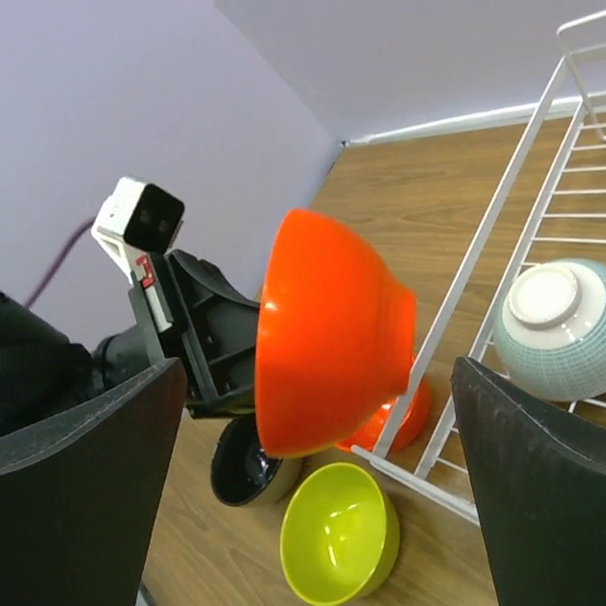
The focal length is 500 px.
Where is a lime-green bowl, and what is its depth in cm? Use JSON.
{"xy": [340, 537], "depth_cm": 45.2}
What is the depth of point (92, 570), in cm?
9.4
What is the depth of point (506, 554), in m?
0.104
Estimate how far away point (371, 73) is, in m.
0.710
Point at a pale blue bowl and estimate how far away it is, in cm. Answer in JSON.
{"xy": [570, 346], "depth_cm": 32.5}
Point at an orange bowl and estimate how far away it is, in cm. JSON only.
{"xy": [337, 314], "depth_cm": 18.1}
